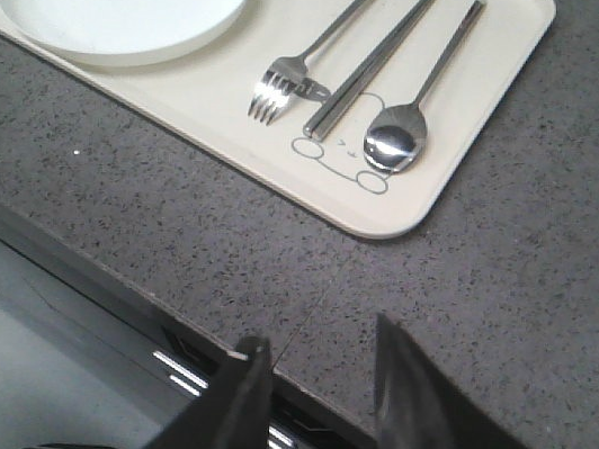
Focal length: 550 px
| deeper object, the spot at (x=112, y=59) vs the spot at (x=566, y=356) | The spot at (x=112, y=59). |
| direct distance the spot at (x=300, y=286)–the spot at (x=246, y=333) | 38 mm. |
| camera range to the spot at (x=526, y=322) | 292 mm. |
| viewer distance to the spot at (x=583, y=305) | 297 mm. |
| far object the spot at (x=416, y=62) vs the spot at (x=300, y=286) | The spot at (x=416, y=62). |
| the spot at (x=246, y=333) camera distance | 286 mm. |
